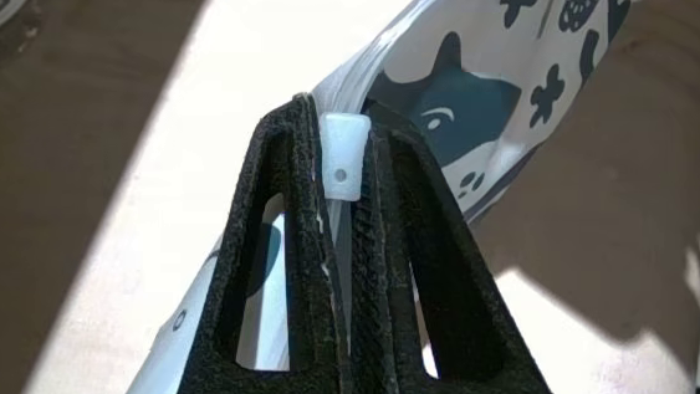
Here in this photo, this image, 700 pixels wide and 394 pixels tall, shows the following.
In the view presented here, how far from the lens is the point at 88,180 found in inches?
11.32

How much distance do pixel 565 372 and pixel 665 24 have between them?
14.9 centimetres

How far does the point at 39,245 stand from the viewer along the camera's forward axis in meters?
0.276

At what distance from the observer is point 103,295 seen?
269 millimetres

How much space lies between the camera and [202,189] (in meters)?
0.288

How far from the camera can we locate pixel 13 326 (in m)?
0.263

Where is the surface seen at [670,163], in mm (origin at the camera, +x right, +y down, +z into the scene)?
(113, -12, 302)

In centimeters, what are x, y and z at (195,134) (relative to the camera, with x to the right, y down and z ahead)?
(-5.8, -2.3, 29.7)

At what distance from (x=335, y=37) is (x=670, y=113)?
0.419ft

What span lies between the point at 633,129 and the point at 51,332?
217 millimetres

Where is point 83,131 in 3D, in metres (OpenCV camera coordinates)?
(-0.101, -0.025, 0.296)

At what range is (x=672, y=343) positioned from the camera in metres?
0.275

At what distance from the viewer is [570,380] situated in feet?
0.864

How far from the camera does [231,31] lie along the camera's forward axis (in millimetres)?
319

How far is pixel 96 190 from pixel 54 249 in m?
0.026

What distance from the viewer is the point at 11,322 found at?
0.263 meters

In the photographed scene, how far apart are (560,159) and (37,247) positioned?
0.187 meters

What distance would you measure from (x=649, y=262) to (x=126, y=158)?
186mm
